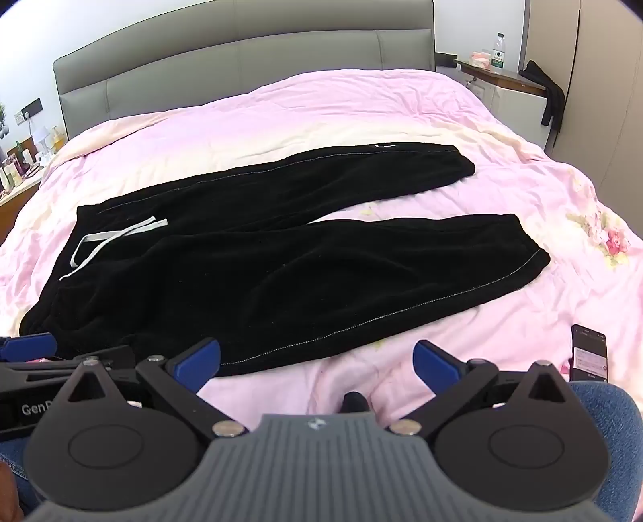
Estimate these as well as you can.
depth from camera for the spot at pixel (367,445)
0.051 meters
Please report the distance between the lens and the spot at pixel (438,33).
1.162 meters
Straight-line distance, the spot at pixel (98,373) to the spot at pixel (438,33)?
1.854 meters
